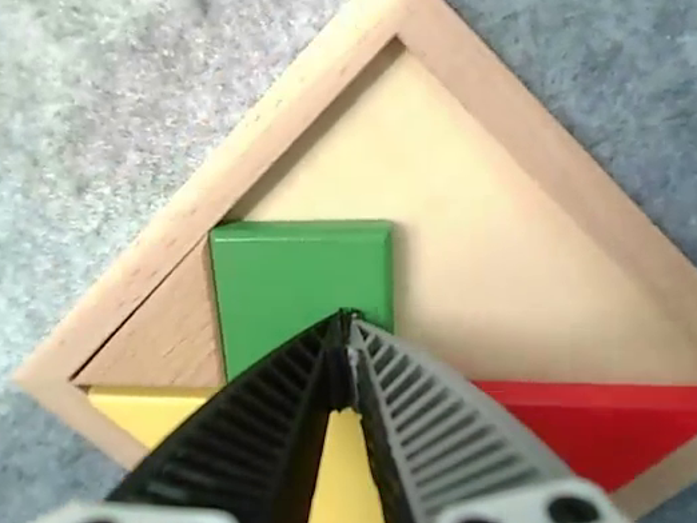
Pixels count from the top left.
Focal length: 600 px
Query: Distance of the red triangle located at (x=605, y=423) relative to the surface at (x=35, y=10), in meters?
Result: 0.141
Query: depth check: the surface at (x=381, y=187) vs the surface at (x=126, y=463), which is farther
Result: surface at (x=126, y=463)
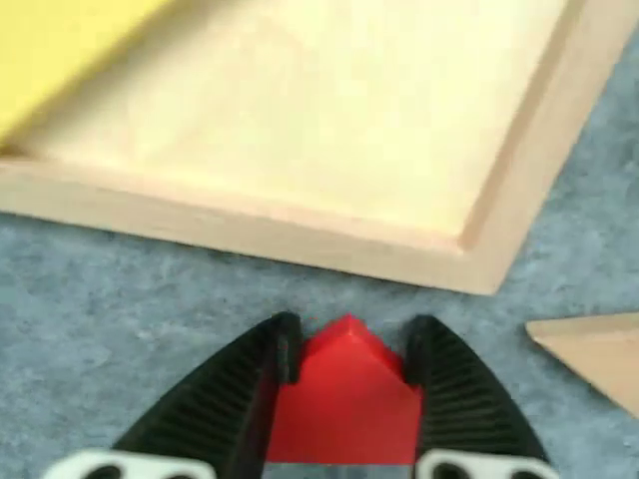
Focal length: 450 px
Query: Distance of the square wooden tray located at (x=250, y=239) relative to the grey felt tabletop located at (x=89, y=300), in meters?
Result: 0.048
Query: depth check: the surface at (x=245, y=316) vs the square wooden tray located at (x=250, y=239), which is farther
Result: surface at (x=245, y=316)
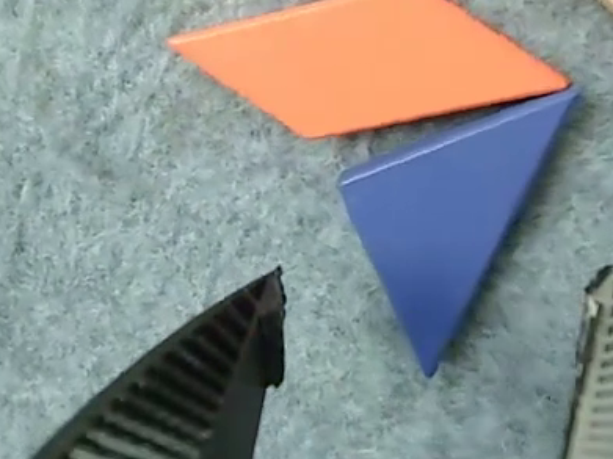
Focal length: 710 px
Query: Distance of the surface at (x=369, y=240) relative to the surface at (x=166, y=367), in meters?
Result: 0.053
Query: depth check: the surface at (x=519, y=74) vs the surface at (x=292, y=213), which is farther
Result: surface at (x=292, y=213)
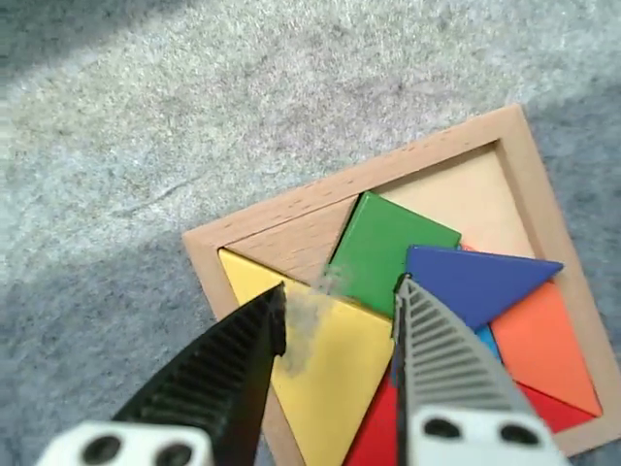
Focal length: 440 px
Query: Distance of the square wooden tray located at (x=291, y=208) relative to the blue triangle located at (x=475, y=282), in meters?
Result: 0.064
